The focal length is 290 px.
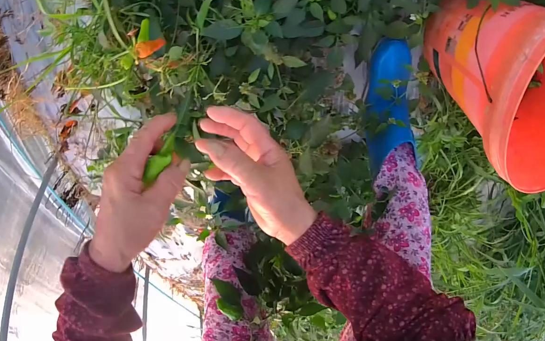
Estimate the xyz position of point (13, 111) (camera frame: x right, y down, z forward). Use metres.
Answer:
(-0.869, -0.163, 0.661)

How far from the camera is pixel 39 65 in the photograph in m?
0.569

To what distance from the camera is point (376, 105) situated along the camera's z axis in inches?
20.53

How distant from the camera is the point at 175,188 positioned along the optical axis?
0.254 metres

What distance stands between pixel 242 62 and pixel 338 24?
176 mm

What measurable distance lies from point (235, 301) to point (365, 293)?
0.223 meters

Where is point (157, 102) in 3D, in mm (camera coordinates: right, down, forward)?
(-234, -132, 541)

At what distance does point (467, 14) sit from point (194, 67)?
0.481m

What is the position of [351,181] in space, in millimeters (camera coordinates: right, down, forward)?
(123, 19, 440)

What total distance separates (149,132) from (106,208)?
0.080m

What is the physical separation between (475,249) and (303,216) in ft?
3.723

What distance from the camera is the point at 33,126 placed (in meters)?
0.712

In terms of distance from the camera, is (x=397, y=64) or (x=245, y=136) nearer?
(x=245, y=136)

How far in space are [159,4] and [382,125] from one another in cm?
45.6

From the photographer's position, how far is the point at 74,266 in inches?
8.74

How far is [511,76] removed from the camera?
260 mm

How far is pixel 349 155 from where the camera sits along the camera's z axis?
71.9 centimetres

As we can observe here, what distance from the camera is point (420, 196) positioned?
41.1cm

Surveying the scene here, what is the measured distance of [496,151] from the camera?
0.327m

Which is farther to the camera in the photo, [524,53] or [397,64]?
[397,64]
